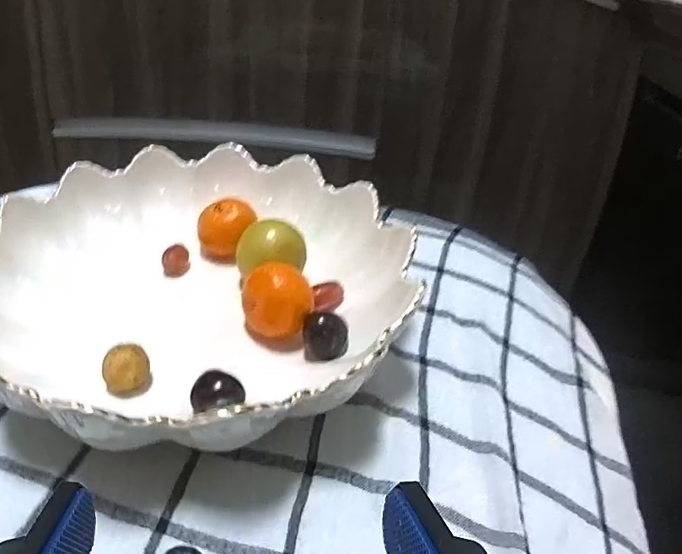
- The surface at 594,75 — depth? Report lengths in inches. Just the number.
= 28.6
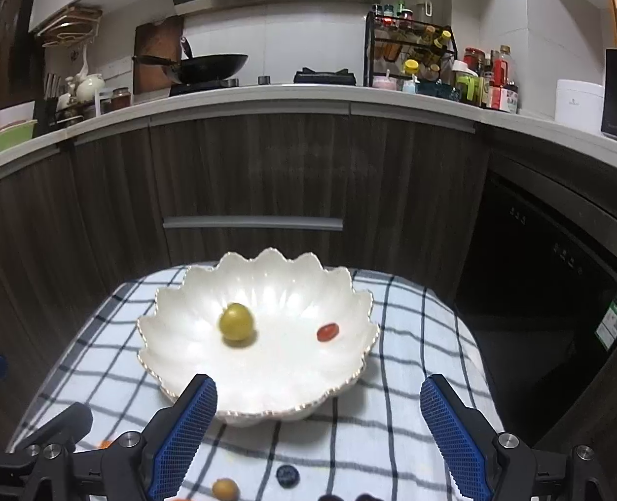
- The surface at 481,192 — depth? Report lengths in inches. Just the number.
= 30.8
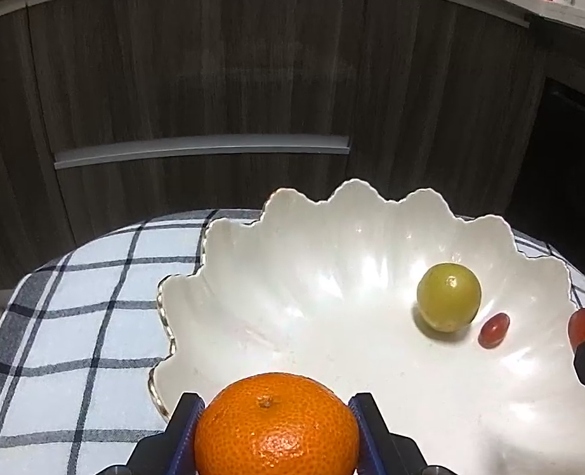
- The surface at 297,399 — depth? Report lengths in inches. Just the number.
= 3.8
